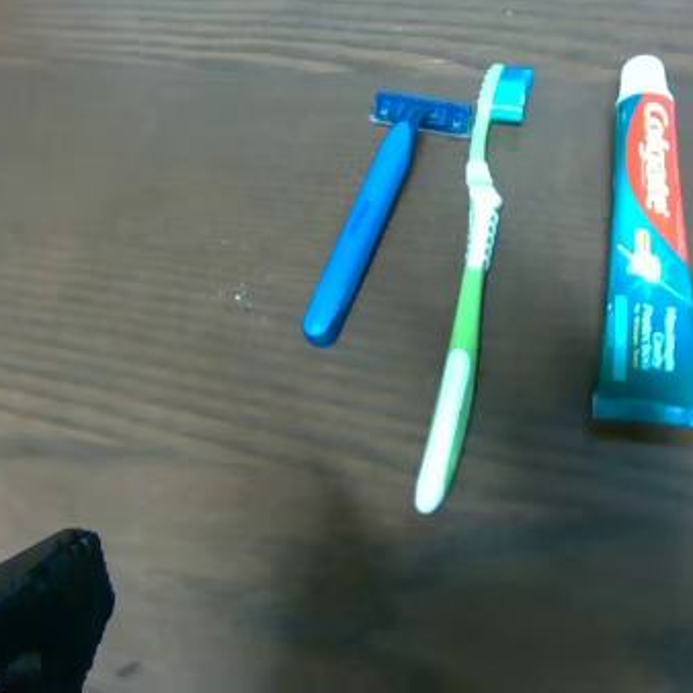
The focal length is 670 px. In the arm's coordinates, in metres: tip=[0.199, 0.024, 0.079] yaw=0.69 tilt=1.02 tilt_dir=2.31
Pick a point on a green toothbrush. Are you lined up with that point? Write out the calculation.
Green toothbrush: at (509, 80)
Going straight down, the gripper lands at: (428, 644)
Gap right in the image ~ 0.035 m
Gap up in the image ~ 0.204 m
Image right, in the arm's axes = (cos(yaw), sin(yaw)) = (cos(0.69), sin(0.69)) = (0.771, 0.637)
Image up, in the arm's axes = (-sin(yaw), cos(yaw)) = (-0.637, 0.771)
Move = gap right * image right + gap up * image up = 0.035 * (0.771, 0.637) + 0.204 * (-0.637, 0.771) = (-0.103, 0.180) m
New position = tip + move = (0.199, 0.024) + (-0.103, 0.180) = (0.096, 0.204) m
Distance to move = sqrt((-0.103)**2 + 0.180**2) = 0.207 m
Lined up (within 0.02 m)? 0.207 >= 0.02, so no
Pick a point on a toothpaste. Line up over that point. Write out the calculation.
Toothpaste: at (650, 392)
Going straight down, the gripper lands at: (428, 644)
Gap right in the image ~ 0.066 m
Gap up in the image ~ 0.065 m
Image right, in the arm's axes = (cos(yaw), sin(yaw)) = (cos(0.69), sin(0.69)) = (0.771, 0.637)
Image up, in the arm's axes = (-sin(yaw), cos(yaw)) = (-0.637, 0.771)
Move = gap right * image right + gap up * image up = 0.066 * (0.771, 0.637) + 0.065 * (-0.637, 0.771) = (0.009, 0.092) m
New position = tip + move = (0.199, 0.024) + (0.009, 0.092) = (0.208, 0.116) m
Distance to move = sqrt(0.009**2 + 0.092**2) = 0.092 m
Lined up before moving (within 0.02 m)? 0.092 >= 0.02, so no
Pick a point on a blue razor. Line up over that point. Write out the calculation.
Blue razor: at (417, 115)
Going straight down, the gripper lands at: (428, 644)
Gap right in the image ~ -0.003 m
Gap up in the image ~ 0.190 m
Image right, in the arm's axes = (cos(yaw), sin(yaw)) = (cos(0.69), sin(0.69)) = (0.771, 0.637)
Image up, in the arm's axes = (-sin(yaw), cos(yaw)) = (-0.637, 0.771)
Move = gap right * image right + gap up * image up = -0.003 * (0.771, 0.637) + 0.190 * (-0.637, 0.771) = (-0.123, 0.145) m
New position = tip + move = (0.199, 0.024) + (-0.123, 0.145) = (0.076, 0.169) m
Distance to move = sqrt((-0.123)**2 + 0.145**2) = 0.190 m
Lined up before moving (within 0.02 m)? 0.190 >= 0.02, so no
